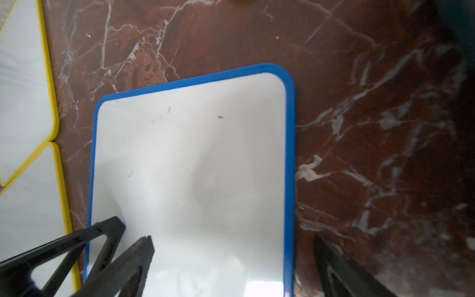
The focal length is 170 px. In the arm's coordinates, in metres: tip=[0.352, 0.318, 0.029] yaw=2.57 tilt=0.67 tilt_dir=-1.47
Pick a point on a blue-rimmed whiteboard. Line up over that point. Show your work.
Blue-rimmed whiteboard: pixel (193, 157)
Where the gripper would land: (246, 230)
Gap right in the image ≈ -0.044 m
Gap up in the image ≈ 0.046 m
Image right, in the arm's axes = (cos(yaw), sin(yaw)) = (cos(2.57), sin(2.57)) = (-0.841, 0.541)
Image up, in the arm's axes = (-sin(yaw), cos(yaw)) = (-0.541, -0.841)
Move = gap right * image right + gap up * image up = -0.044 * (-0.841, 0.541) + 0.046 * (-0.541, -0.841) = (0.012, -0.062) m
Goal = tip + move = (0.352, 0.318) + (0.012, -0.062) = (0.364, 0.256) m
Distance to move = sqrt(0.012^2 + (-0.062)^2) = 0.063 m
Lined up before moving (within 0.02 m)? 0.063 >= 0.02, so no
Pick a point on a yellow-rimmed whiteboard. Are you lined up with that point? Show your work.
Yellow-rimmed whiteboard: pixel (35, 220)
Where the gripper would land: (246, 230)
Gap right in the image ≈ -0.319 m
Gap up in the image ≈ -0.041 m, after correcting for the viewing angle (in raw pixels, the point is above the landing spot)
Image right, in the arm's axes = (cos(yaw), sin(yaw)) = (cos(2.57), sin(2.57)) = (-0.841, 0.541)
Image up, in the arm's axes = (-sin(yaw), cos(yaw)) = (-0.541, -0.841)
Move = gap right * image right + gap up * image up = -0.319 * (-0.841, 0.541) + (-0.041) * (-0.541, -0.841) = (0.290, -0.138) m
Goal = tip + move = (0.352, 0.318) + (0.290, -0.138) = (0.642, 0.180) m
Distance to move = sqrt(0.290^2 + (-0.138)^2) = 0.321 m
Lined up (within 0.02 m)? 0.321 >= 0.02, so no
